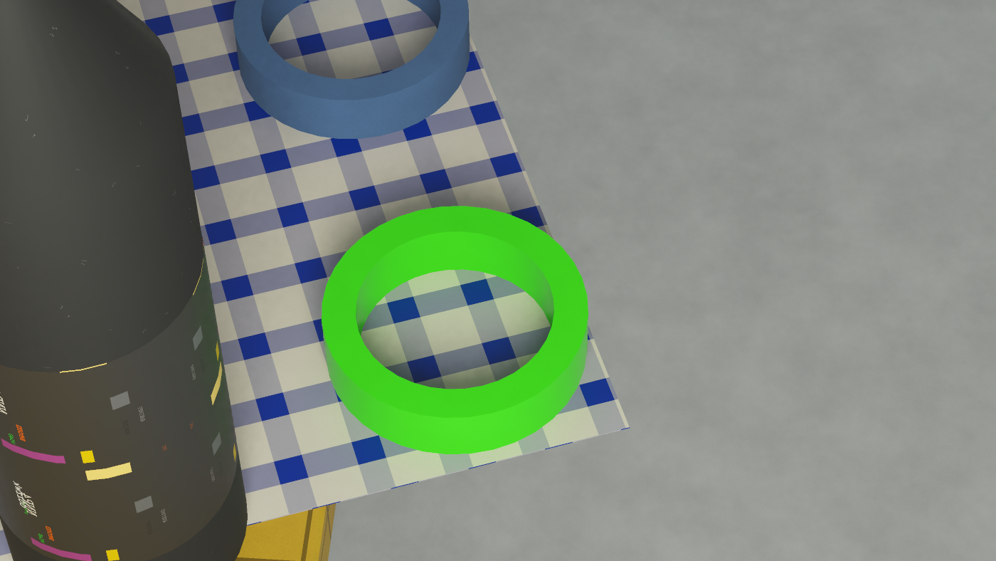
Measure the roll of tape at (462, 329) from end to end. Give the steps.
Physical size ≈ 10.1 cm
Edge pixels: (322, 329), (587, 329)
Apparent size = 587 − 322 = 265 px
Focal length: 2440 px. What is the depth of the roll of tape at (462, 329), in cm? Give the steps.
Depth = focal length × physical size / apparent size = 2440 × 10.1 / 265 = 93.0 cm
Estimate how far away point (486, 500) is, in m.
2.00
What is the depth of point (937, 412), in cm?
204.6
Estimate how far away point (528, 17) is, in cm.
233.5
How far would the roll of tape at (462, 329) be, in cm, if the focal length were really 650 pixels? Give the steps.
Depth = focal length × physical size / apparent size = 650 × 10.1 / 265 = 24.8 cm
